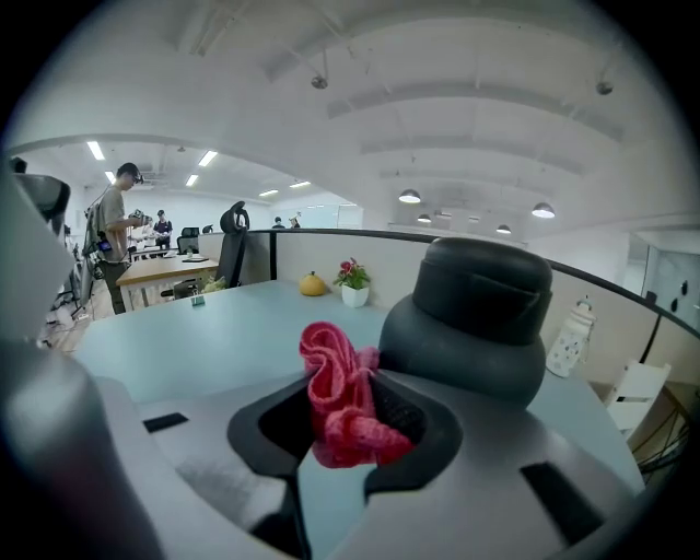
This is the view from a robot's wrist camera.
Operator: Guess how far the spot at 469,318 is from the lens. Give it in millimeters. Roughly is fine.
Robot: About 74 mm from the camera.
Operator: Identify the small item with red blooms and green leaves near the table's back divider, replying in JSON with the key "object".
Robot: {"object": "potted plant"}
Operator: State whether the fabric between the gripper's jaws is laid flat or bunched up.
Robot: Bunched up
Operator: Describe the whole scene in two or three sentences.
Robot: A fisheye view shows a gripper over a pale blue-green table in a bright white office, with a crumpled pink-red cloth between its jaws. Around the table are a large dark rounded object, a small potted plant, a yellow pumpkin-like item and a white patterned container, with a low divider behind them. In the background on the left, a person in a cap stands beside a wooden table, with office chairs and other people farther off.
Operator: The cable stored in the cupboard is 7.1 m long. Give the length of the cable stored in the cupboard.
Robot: 7.1 m
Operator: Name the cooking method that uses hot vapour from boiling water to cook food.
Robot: Steaming
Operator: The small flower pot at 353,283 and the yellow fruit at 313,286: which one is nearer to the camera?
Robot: It's the small flower pot.
